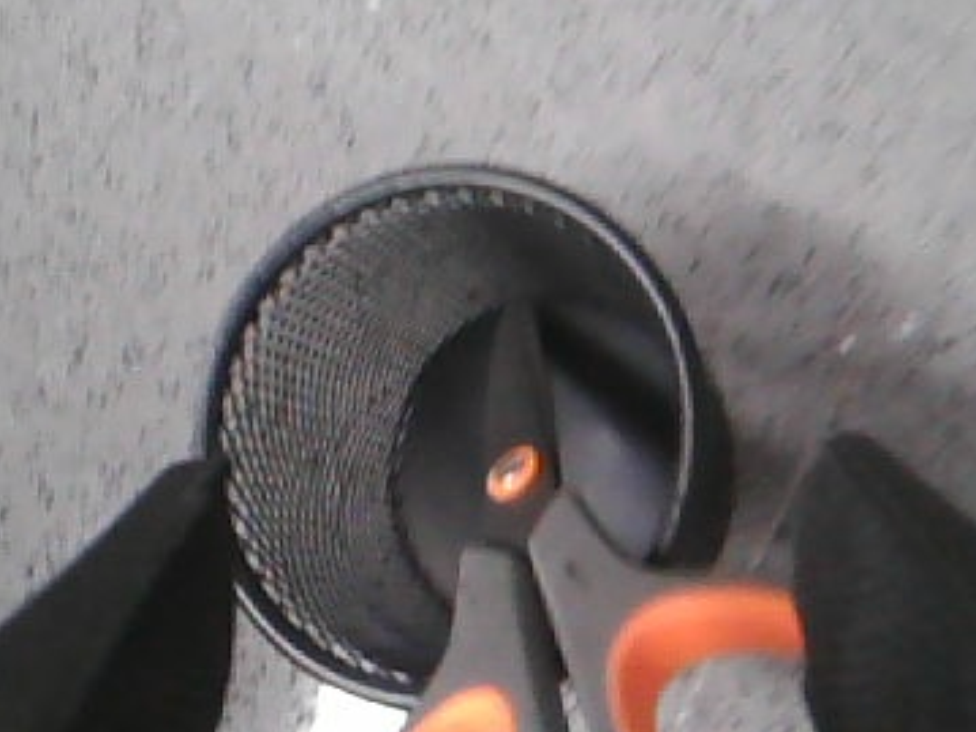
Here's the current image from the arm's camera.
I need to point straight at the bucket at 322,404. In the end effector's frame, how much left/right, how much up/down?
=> Left: 39 millimetres / down: 64 millimetres
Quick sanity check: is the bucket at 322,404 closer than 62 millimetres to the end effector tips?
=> No
